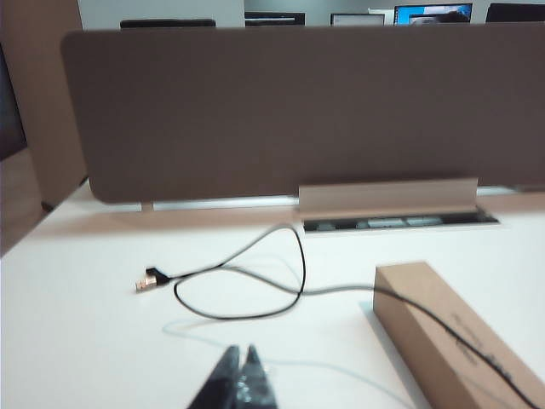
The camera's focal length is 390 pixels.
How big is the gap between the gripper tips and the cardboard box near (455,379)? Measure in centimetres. Around 30 centimeters
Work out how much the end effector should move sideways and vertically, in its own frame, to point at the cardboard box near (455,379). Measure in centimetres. Right 16 centimeters and down 21 centimeters
